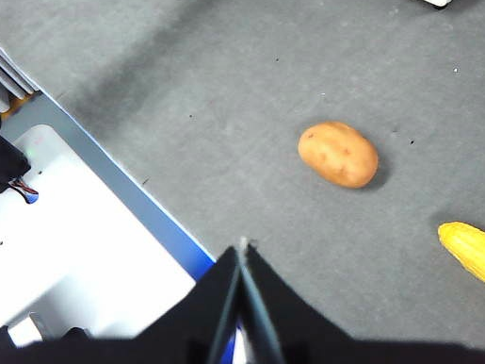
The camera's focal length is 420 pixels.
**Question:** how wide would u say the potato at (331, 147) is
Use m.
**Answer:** The estimated width of the potato at (331, 147) is 0.060 m.

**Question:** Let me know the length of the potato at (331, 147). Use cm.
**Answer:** At full length, the potato at (331, 147) measures close to 8.8 cm.

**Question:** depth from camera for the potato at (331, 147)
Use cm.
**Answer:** Measured from the camera, the potato at (331, 147) is 45.4 cm away.

